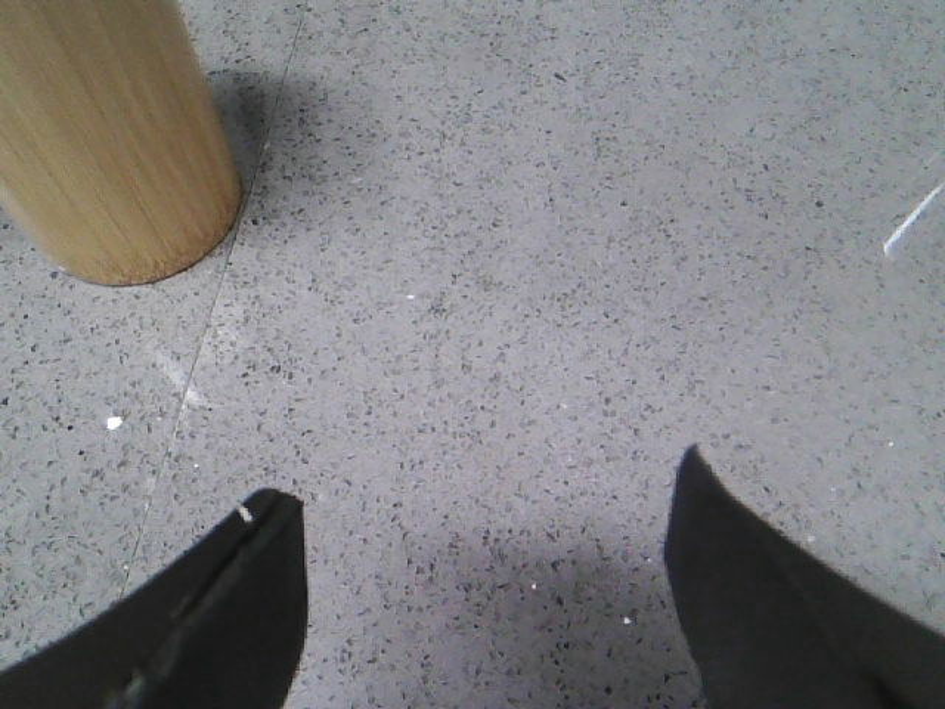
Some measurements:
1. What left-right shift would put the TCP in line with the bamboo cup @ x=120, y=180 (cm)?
Left by 11.4 centimeters
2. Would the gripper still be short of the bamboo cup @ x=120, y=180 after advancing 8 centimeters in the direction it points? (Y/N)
Y
